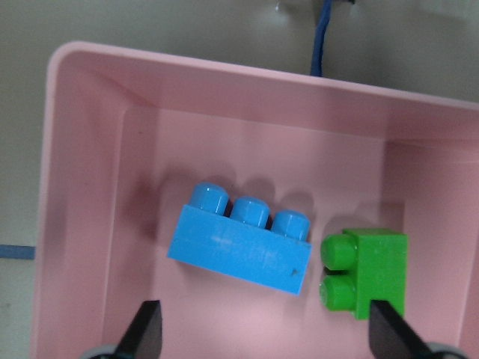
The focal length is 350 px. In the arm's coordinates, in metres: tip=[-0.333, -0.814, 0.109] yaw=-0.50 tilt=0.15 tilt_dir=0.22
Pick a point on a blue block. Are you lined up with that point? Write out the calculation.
Blue block: at (233, 246)
Where the gripper would land: (247, 262)
Gap right in the image: about -0.009 m
Gap up in the image: about 0.011 m
Image right, in the arm's axes = (cos(yaw), sin(yaw)) = (cos(-0.50), sin(-0.50)) = (0.878, -0.479)
Image up, in the arm's axes = (-sin(yaw), cos(yaw)) = (0.479, 0.878)
Move = gap right * image right + gap up * image up = -0.009 * (0.878, -0.479) + 0.011 * (0.479, 0.878) = (-0.003, 0.014) m
New position = tip + move = (-0.333, -0.814) + (-0.003, 0.014) = (-0.336, -0.800) m
Distance to move = sqrt((-0.003)^2 + 0.014^2) = 0.014 m
Lined up (within 0.02 m)? 0.014 < 0.02, so yes
